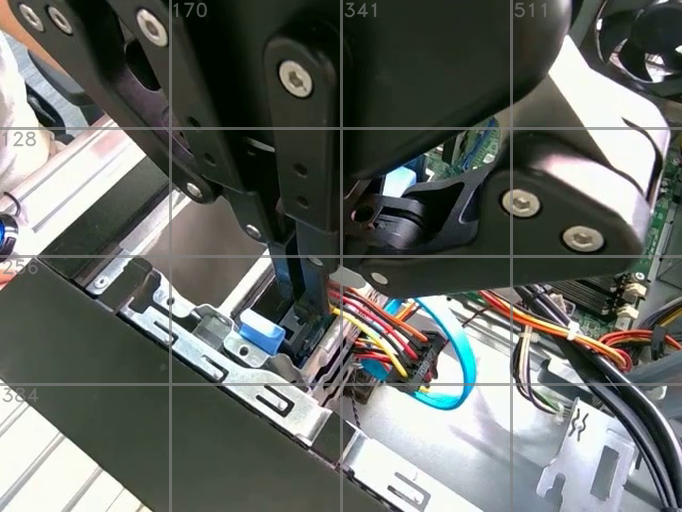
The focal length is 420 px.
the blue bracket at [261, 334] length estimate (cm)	1.7
